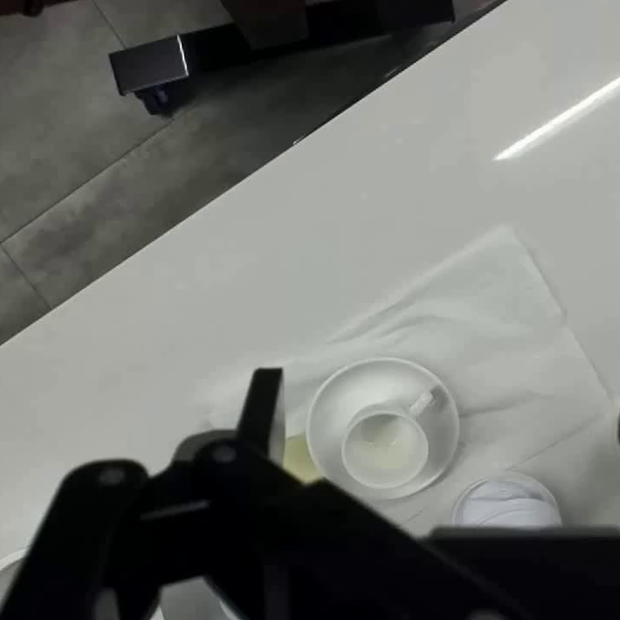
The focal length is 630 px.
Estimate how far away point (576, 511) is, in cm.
51.5
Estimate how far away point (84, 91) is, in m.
1.413
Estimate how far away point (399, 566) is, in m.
0.081
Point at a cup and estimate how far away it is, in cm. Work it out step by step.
Location: (385, 442)
Endpoints: (341, 456), (426, 436)
Size in the image = √((426 − 341)² + (456 − 436)²) = 87 px
Physical size ≈ 6.6 cm
Depth = focal length × physical size ÷ size in the image = 630 × 6.6 ÷ 87 = 47.8 cm
